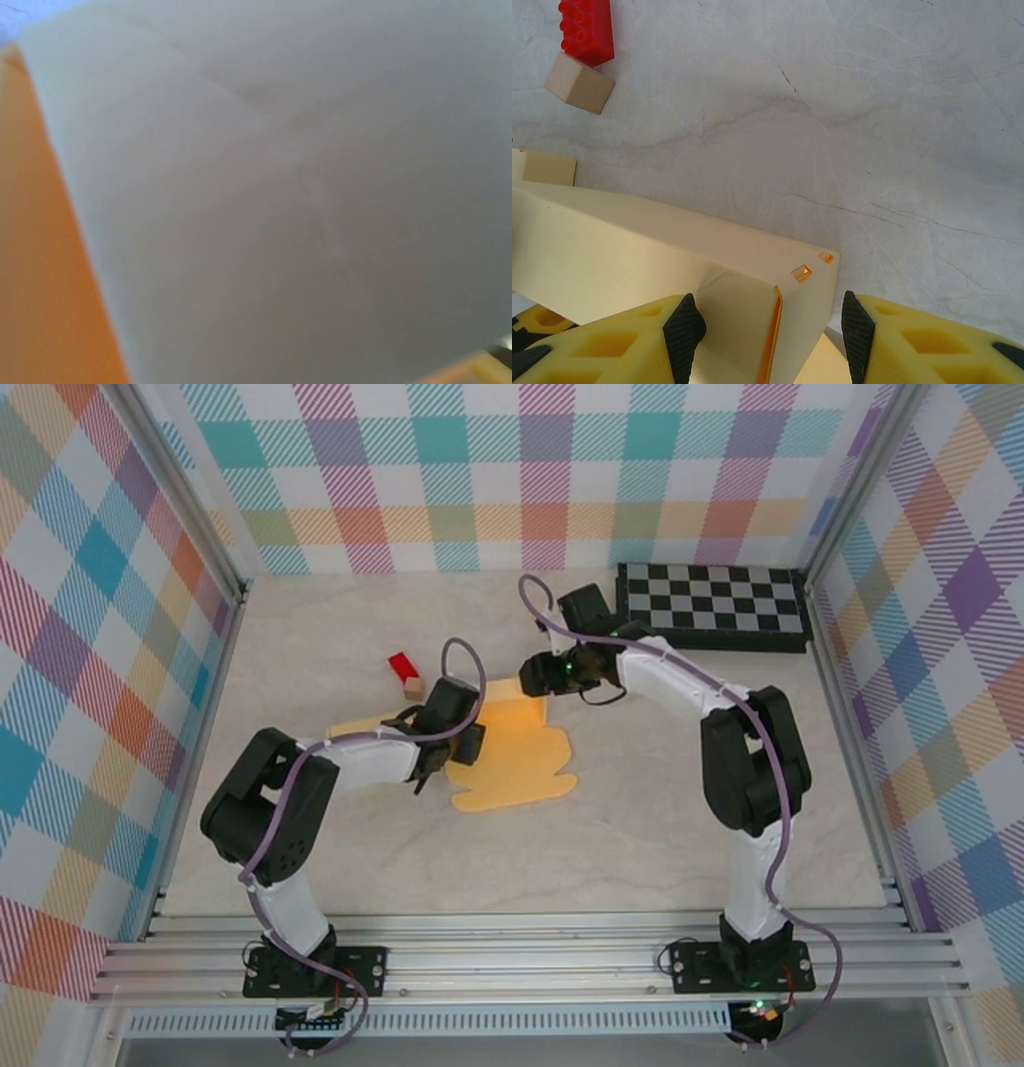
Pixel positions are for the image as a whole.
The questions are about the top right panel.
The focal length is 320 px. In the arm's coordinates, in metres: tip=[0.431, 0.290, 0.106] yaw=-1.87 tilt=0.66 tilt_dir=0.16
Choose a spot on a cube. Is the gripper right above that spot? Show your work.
Cube: pixel (581, 83)
Going straight down, the gripper lands at: (769, 311)
Gap right in the image ≈ -0.165 m
Gap up in the image ≈ 0.131 m
Image right, in the arm's axes = (cos(yaw), sin(yaw)) = (cos(-1.87), sin(-1.87)) = (-0.295, -0.956)
Image up, in the arm's axes = (-sin(yaw), cos(yaw)) = (0.956, -0.295)
Move = gap right * image right + gap up * image up = -0.165 * (-0.295, -0.956) + 0.131 * (0.956, -0.295) = (0.174, 0.119) m
New position = tip + move = (0.431, 0.290) + (0.174, 0.119) = (0.605, 0.409) m
Distance to move = sqrt(0.174^2 + 0.119^2) = 0.211 m
Lined up (within 0.02 m)? 0.211 >= 0.02, so no
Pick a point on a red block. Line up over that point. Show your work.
Red block: pixel (586, 30)
Going straight down, the gripper lands at: (769, 311)
Gap right in the image ≈ -0.168 m
Gap up in the image ≈ 0.175 m
Image right, in the arm's axes = (cos(yaw), sin(yaw)) = (cos(-1.87), sin(-1.87)) = (-0.295, -0.956)
Image up, in the arm's axes = (-sin(yaw), cos(yaw)) = (0.956, -0.295)
Move = gap right * image right + gap up * image up = -0.168 * (-0.295, -0.956) + 0.175 * (0.956, -0.295) = (0.217, 0.109) m
New position = tip + move = (0.431, 0.290) + (0.217, 0.109) = (0.648, 0.399) m
Distance to move = sqrt(0.217^2 + 0.109^2) = 0.243 m
Already lined up (within 0.02 m)? 0.243 >= 0.02, so no
